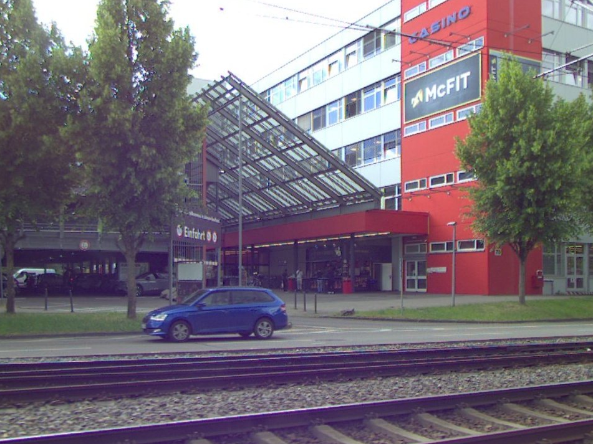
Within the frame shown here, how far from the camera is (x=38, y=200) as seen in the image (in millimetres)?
22411

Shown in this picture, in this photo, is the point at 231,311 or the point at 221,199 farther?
the point at 221,199

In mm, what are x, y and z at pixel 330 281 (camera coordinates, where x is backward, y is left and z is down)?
(-45949, -2398, 4241)

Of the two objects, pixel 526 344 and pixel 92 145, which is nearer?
pixel 526 344

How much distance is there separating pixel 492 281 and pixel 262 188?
19.0 meters

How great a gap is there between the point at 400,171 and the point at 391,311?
21.9 m

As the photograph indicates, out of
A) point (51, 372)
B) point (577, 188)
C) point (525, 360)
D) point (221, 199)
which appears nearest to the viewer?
point (51, 372)

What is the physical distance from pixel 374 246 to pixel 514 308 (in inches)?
717

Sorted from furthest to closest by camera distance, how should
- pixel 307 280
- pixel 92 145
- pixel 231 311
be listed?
pixel 307 280 → pixel 92 145 → pixel 231 311

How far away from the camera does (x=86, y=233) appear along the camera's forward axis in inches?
1443

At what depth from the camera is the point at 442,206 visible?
1761 inches

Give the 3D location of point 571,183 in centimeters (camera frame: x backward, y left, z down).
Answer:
(-3096, -1284, -169)

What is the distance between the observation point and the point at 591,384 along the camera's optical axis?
334 inches

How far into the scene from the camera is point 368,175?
2025 inches

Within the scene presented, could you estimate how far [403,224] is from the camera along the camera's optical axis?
147 feet

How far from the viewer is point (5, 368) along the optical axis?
26.3 feet

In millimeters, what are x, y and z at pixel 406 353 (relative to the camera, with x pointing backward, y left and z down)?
(-10279, -1791, 2092)

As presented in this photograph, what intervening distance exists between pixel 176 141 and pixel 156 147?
6.29ft

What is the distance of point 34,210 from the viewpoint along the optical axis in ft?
75.9

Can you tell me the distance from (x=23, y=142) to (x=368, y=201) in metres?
25.8

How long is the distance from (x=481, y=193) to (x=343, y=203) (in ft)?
44.2

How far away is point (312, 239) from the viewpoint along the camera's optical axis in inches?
2242

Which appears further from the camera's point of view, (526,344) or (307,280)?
(307,280)
